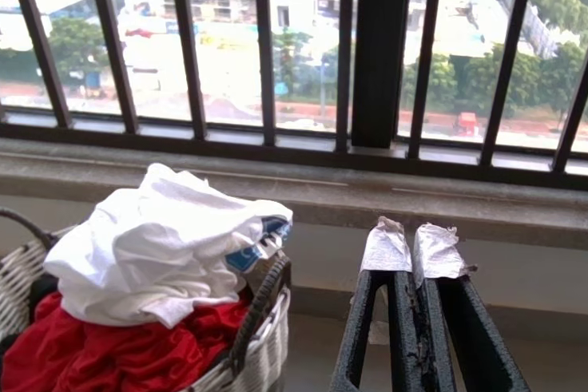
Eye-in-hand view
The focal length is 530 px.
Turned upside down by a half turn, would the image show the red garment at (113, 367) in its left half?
no
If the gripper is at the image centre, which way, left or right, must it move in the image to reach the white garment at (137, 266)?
left
